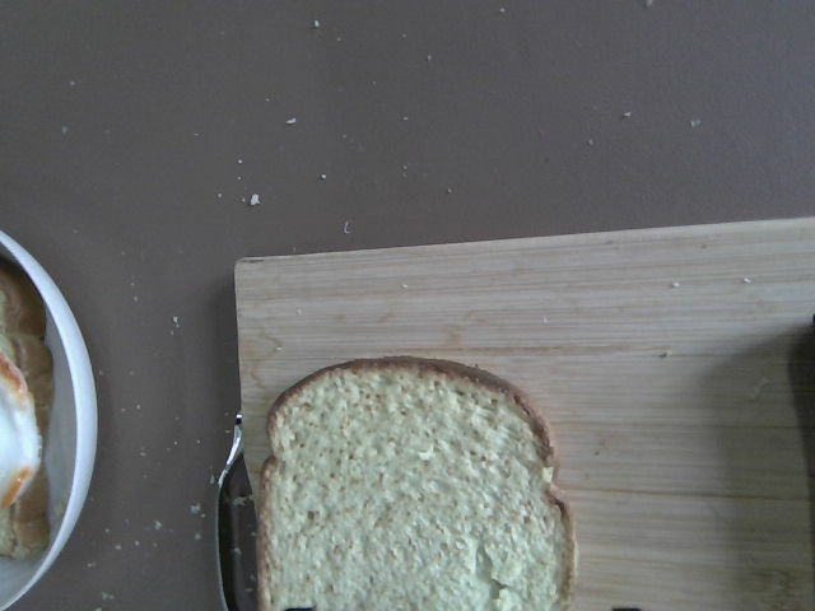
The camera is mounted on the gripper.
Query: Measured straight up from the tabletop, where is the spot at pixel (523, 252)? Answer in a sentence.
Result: It's 0.7 inches up.
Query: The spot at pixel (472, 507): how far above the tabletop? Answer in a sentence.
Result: It's 1.4 inches up.
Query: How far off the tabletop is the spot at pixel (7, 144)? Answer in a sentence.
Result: Its height is 0.0 inches.
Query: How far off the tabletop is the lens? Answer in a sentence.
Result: It's 8.9 inches up.
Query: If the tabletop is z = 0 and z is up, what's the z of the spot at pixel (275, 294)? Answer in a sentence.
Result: Its height is 0.7 inches.
